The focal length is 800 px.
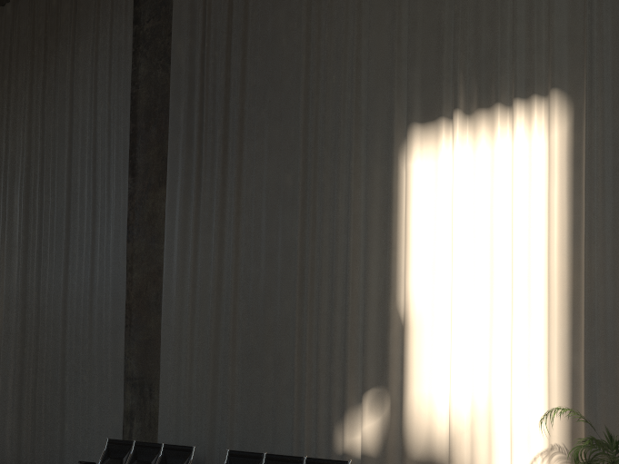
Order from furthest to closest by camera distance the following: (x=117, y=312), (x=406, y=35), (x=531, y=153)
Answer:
(x=117, y=312), (x=406, y=35), (x=531, y=153)

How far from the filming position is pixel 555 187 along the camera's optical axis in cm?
775

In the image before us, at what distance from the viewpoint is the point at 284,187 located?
10106 millimetres

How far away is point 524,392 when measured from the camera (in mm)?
7583

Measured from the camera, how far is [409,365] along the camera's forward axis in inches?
332

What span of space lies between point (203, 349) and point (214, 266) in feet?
3.69

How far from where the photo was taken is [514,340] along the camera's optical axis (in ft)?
25.4

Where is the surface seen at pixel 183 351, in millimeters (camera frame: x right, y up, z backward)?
(-1762, -1660, -10986)

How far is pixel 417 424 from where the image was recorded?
828 cm

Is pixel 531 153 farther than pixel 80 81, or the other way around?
pixel 80 81

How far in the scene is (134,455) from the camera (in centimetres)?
1006

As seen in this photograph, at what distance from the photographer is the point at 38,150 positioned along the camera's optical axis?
559 inches

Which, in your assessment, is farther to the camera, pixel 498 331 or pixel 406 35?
pixel 406 35

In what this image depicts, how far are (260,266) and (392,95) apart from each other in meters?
2.64

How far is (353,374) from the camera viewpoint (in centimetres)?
895

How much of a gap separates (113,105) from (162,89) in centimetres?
100

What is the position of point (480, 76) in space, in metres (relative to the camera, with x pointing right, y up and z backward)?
(1.73, 1.55, -8.54)

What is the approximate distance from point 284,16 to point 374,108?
2.07m

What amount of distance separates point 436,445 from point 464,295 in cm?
157

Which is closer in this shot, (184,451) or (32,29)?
(184,451)

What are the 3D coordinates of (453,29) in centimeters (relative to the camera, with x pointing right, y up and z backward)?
(151, 210, -893)

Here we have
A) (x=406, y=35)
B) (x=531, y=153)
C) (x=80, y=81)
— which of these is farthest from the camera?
(x=80, y=81)

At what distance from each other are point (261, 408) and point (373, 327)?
1.95 meters
